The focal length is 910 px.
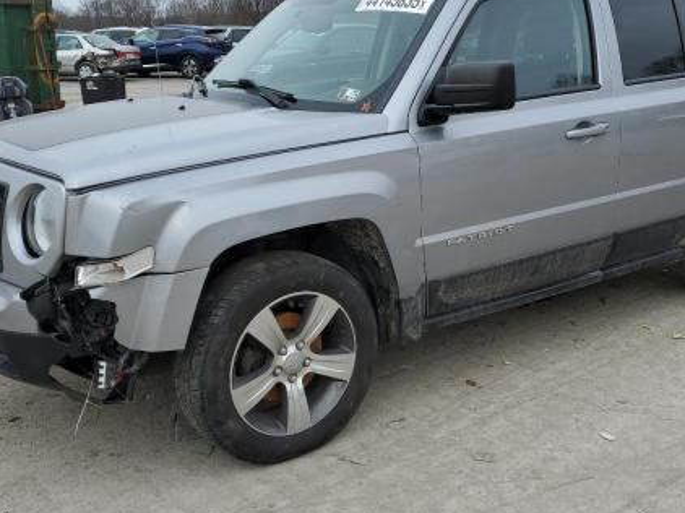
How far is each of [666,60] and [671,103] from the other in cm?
27

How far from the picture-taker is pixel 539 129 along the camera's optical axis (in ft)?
13.8

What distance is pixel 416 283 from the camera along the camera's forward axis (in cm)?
391

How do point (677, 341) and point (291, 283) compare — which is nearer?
point (291, 283)

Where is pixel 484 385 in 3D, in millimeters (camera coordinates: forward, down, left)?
(4386, 622, -686)

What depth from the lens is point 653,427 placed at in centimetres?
389

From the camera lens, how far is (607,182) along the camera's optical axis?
4.57 m

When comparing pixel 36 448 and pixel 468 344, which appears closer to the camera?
pixel 36 448

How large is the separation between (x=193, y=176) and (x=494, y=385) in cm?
191

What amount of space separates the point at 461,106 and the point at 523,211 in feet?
2.43

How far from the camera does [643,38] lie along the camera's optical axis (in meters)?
4.79

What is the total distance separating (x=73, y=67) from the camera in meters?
29.0

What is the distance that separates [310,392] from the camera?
12.4ft

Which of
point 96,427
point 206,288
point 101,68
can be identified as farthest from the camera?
point 101,68

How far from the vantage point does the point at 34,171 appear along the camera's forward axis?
10.9 ft

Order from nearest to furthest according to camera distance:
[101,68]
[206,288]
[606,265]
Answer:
[206,288]
[606,265]
[101,68]

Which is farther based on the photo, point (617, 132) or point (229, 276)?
point (617, 132)

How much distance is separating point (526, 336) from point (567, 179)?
1.05 metres

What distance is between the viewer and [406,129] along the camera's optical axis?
3.78 metres

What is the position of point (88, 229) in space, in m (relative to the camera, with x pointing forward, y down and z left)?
(3.11, -0.09, 0.87)

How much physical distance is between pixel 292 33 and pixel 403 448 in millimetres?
2170

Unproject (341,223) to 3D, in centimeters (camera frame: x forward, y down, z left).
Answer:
(375, -14, 0)

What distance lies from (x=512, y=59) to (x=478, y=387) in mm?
1569
